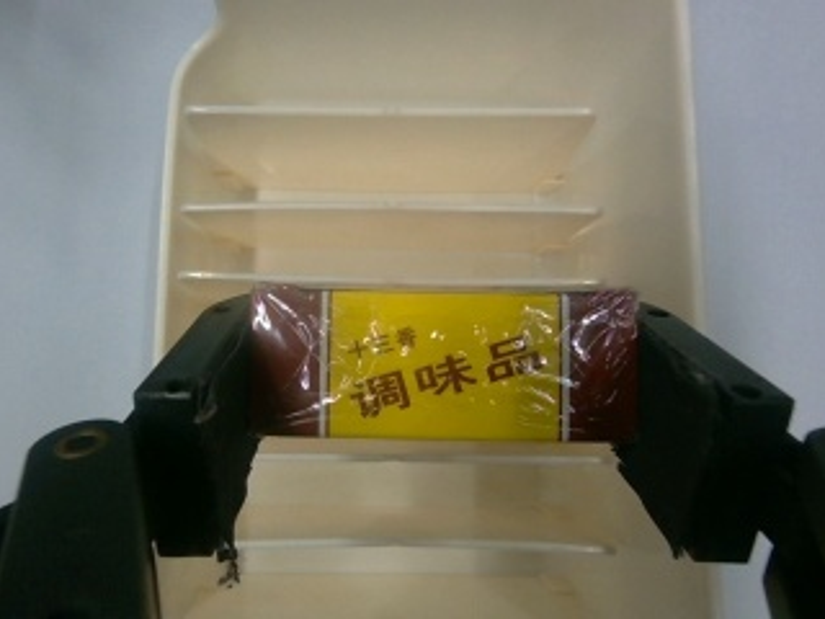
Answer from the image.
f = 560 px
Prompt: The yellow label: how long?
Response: 0.030m end to end.

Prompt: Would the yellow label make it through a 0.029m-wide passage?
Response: Yes

